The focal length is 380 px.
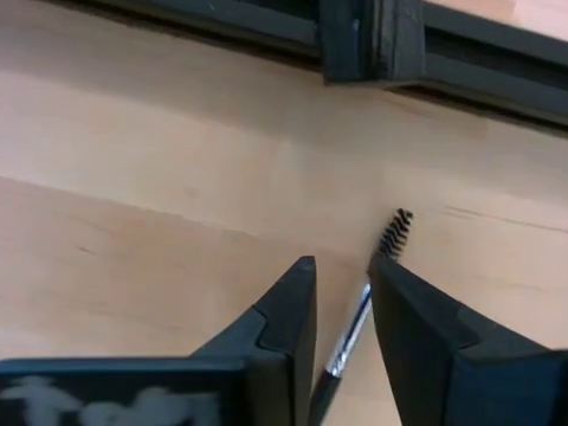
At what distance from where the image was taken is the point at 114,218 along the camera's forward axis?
127 mm

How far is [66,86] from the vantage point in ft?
0.409

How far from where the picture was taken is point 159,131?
126 mm

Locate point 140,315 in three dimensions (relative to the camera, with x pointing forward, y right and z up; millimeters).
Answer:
(129, -46, -33)

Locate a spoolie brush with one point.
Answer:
[365,301]

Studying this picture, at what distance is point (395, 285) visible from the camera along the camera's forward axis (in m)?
0.082

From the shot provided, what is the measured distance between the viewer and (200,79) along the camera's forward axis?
0.125 m

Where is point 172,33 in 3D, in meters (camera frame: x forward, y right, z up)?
(0.124, -0.035, 0.057)

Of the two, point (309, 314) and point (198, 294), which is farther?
point (198, 294)

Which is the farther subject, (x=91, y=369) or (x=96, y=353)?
(x=96, y=353)

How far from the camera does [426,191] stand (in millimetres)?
127

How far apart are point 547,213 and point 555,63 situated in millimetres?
50

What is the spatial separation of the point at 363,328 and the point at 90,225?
3.76 inches

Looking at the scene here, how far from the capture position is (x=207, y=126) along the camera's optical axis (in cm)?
12.6

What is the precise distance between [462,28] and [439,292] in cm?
8.1

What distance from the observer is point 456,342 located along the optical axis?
0.060 meters

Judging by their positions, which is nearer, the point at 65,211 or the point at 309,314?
the point at 309,314

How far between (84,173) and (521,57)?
5.58 inches
